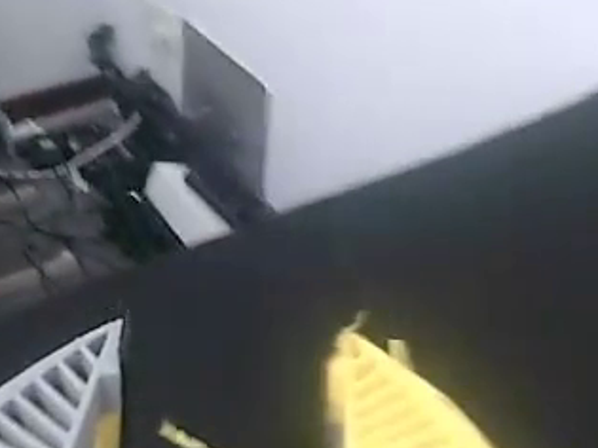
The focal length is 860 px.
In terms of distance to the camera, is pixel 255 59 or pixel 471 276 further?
pixel 255 59

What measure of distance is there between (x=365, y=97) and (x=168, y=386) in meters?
0.615

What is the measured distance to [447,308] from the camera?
54.6 centimetres

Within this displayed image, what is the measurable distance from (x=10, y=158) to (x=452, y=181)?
3.327 feet

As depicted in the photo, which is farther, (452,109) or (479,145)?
(452,109)

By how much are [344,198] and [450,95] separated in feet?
1.110

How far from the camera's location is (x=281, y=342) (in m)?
0.518

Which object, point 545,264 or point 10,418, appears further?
point 545,264

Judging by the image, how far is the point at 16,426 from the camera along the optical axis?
100 millimetres

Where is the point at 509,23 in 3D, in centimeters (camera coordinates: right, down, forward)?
(19.5, -18.7, 81.9)

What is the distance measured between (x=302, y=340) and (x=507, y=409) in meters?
0.119

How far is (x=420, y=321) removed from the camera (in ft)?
1.760

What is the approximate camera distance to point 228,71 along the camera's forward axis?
49.22 inches

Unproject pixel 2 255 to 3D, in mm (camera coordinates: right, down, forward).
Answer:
(-447, 48, 1272)

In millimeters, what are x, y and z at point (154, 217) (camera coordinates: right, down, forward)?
(-217, -10, 1282)

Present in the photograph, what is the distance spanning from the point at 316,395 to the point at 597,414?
150mm

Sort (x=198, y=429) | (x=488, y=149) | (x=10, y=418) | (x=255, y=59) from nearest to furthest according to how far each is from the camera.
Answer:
(x=10, y=418)
(x=198, y=429)
(x=488, y=149)
(x=255, y=59)

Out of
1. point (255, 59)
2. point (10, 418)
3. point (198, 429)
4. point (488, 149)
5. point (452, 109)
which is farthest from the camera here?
point (255, 59)

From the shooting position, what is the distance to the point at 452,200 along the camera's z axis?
2.054ft

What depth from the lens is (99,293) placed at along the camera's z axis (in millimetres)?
541

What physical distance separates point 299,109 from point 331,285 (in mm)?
627

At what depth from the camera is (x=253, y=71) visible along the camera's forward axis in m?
1.220

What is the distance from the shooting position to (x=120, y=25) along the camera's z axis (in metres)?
1.520
